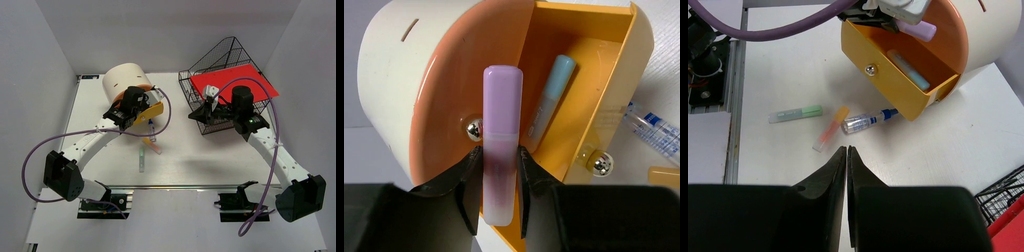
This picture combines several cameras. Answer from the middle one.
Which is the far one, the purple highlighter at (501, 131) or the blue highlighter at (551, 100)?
blue highlighter

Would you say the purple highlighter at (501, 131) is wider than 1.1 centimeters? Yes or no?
yes

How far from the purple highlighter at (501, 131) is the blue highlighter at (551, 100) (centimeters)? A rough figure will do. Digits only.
11

